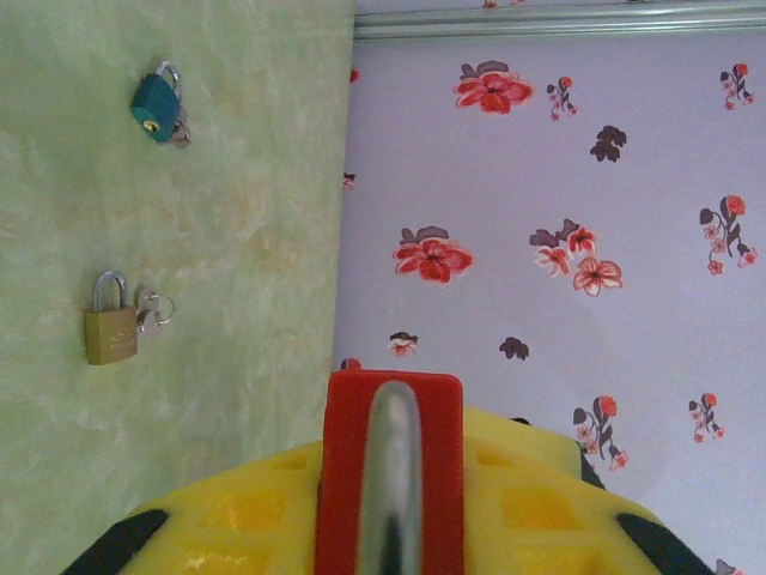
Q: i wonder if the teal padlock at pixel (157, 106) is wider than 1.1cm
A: Yep.
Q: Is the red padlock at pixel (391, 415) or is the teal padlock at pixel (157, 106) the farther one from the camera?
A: The teal padlock.
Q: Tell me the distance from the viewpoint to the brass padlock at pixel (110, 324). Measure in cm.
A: Approx. 21.4cm.
